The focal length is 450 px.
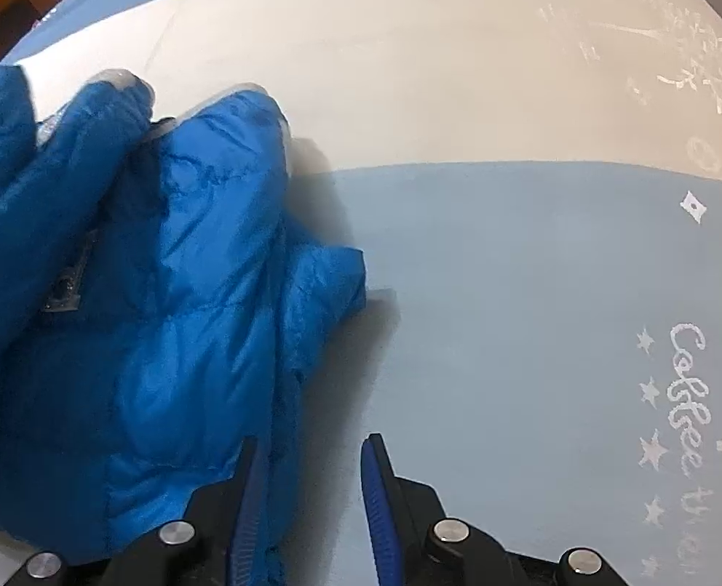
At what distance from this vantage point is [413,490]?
0.090 metres

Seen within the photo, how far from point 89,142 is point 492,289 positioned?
0.642 ft

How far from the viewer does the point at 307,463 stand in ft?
0.599

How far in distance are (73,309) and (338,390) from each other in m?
0.125

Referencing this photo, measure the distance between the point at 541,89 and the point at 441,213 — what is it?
0.127m

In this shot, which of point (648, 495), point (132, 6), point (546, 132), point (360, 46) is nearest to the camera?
point (648, 495)

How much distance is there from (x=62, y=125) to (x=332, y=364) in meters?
0.167

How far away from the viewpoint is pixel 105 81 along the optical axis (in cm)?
17.5

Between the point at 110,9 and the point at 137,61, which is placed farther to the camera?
the point at 110,9

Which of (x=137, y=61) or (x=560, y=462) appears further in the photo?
(x=137, y=61)

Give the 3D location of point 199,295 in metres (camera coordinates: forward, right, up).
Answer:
(0.161, -0.062, -0.001)

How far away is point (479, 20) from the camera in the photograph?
0.954ft

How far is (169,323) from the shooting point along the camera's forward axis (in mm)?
161

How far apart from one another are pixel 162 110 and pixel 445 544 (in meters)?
0.342

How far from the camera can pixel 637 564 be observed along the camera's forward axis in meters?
0.141

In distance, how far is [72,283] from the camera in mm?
166

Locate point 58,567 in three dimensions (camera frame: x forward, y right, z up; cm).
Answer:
(5.2, -5.2, -4.8)

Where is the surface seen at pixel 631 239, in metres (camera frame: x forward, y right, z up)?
(0.204, 0.145, 0.030)

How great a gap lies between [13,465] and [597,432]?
0.263 m

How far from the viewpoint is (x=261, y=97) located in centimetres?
20.6

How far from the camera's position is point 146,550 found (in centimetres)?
6.2

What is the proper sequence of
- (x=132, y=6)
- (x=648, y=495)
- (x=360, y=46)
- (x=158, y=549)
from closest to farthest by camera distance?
(x=158, y=549), (x=648, y=495), (x=360, y=46), (x=132, y=6)
